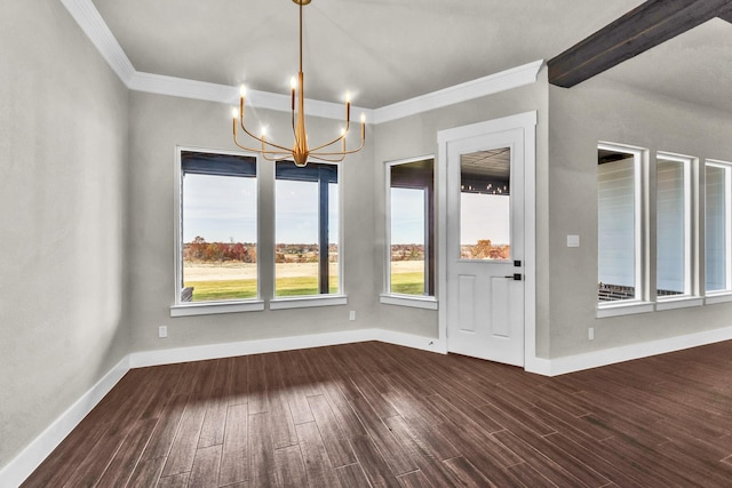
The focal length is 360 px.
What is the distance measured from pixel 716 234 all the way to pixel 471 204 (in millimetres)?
3517

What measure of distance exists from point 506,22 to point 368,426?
10.3 feet

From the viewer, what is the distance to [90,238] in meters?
2.69

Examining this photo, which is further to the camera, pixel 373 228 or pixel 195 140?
pixel 373 228

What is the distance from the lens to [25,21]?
1.88 m

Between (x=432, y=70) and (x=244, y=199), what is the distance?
7.95 ft

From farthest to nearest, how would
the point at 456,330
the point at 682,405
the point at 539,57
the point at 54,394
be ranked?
the point at 456,330 → the point at 539,57 → the point at 682,405 → the point at 54,394

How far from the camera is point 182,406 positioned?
270 cm

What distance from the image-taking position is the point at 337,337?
4.35 metres

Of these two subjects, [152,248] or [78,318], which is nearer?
[78,318]

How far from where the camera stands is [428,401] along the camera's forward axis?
9.05ft

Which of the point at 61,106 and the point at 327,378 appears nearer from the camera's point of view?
the point at 61,106

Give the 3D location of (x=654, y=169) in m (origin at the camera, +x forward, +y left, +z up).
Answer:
(3.97, -3.22, 0.83)

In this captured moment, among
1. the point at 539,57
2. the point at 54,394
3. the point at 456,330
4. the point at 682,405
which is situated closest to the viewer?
the point at 54,394

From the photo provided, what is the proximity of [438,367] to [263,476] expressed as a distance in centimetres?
208

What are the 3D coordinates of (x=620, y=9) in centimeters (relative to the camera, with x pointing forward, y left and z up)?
(261, -186, 172)

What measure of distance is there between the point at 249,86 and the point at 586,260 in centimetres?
388

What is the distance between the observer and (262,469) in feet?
6.36

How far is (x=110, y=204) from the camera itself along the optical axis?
3.06 metres

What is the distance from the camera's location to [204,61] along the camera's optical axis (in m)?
3.27

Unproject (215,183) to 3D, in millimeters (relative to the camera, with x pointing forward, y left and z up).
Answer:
(3939, 1662, 670)

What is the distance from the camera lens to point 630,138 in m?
3.79

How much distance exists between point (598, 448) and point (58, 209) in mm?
3596
